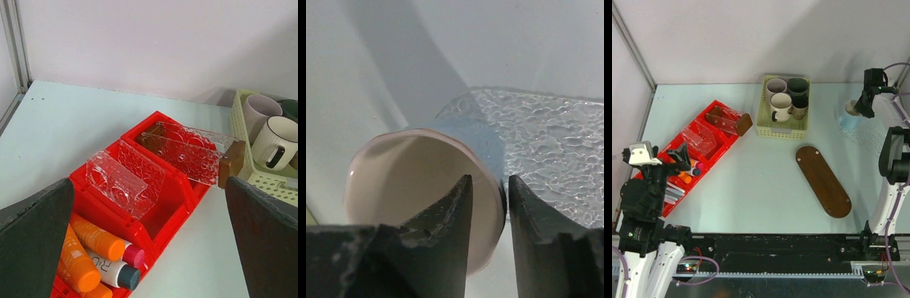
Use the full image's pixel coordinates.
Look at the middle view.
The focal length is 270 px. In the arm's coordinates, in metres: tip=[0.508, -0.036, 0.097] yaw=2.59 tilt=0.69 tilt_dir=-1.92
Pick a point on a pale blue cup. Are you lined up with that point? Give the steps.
Pale blue cup: at (405, 180)
Spot straight below the gripper: (506, 148)
Offset right in the image ≈ -0.057 m
Offset up in the image ≈ -0.007 m
Image right, in the arm's axes = (cos(yaw), sin(yaw)) = (cos(2.59), sin(2.59)) = (-0.852, 0.524)
Image up, in the arm's axes = (-sin(yaw), cos(yaw)) = (-0.524, -0.852)
Move = offset right * image right + offset up * image up = -0.057 * (-0.852, 0.524) + (-0.007) * (-0.524, -0.852) = (0.052, -0.024) m
Target = tip + move = (0.508, -0.036) + (0.052, -0.024) = (0.560, -0.060) m
Length of the move = sqrt(0.052^2 + (-0.024)^2) = 0.057 m
Lined up (within 0.02 m)? 0.057 >= 0.02, so no
